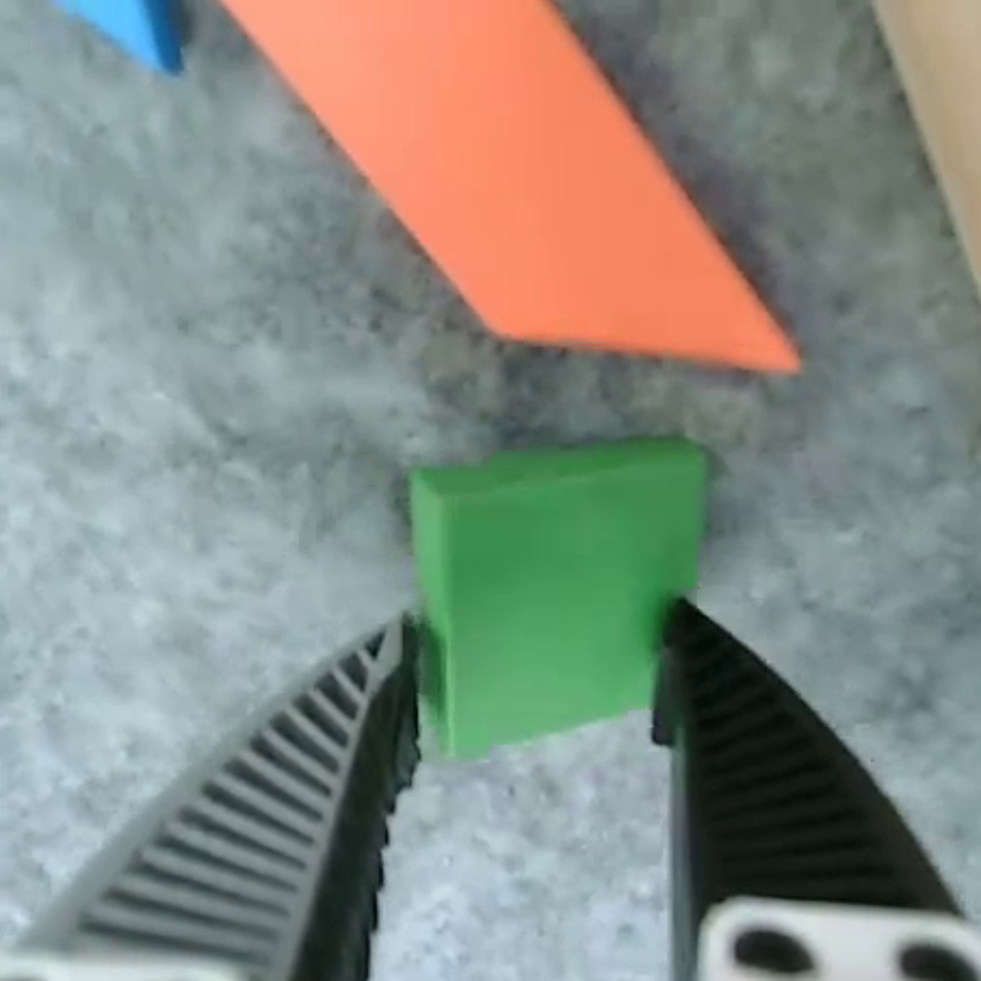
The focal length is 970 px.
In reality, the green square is 33mm wide.
